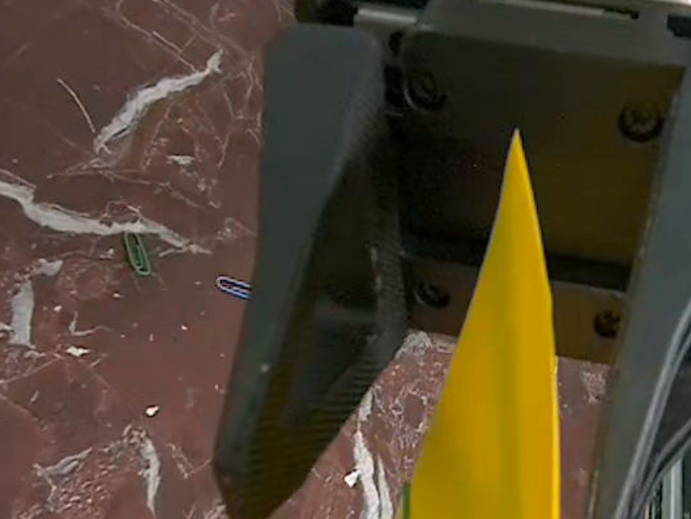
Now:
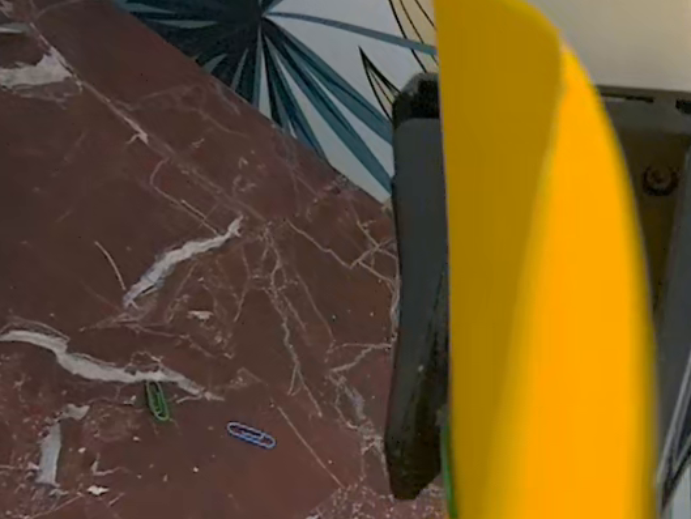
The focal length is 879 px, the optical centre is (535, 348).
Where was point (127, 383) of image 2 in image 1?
[103, 236]
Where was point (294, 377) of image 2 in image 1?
hidden
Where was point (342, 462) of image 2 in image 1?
hidden
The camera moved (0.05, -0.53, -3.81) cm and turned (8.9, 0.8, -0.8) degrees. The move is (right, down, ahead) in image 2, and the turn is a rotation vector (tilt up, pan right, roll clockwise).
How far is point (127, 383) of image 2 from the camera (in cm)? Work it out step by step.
Same point in image 1: (103, 236)
Lens distortion: small
With the camera's turn undone = (103, 236) rotated by (-8.9, -0.8, 0.8) degrees = (92, 367)
Shift in x = 92 - 127 = -35 px
Pixels from centre = 92 - 535 = -443 px
Depth = (focal length · move right - pixels from centre · move ahead) / shift = (879 · 0.05 - (-443) · (-3.81)) / (-35) = (43.95 - 1687.83) / (-35) = -1643.88 / (-35) = 47.0 cm
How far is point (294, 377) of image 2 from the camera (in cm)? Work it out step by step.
Same point in image 1: hidden, so can't triangulate
Depth ≈ 55.5 cm
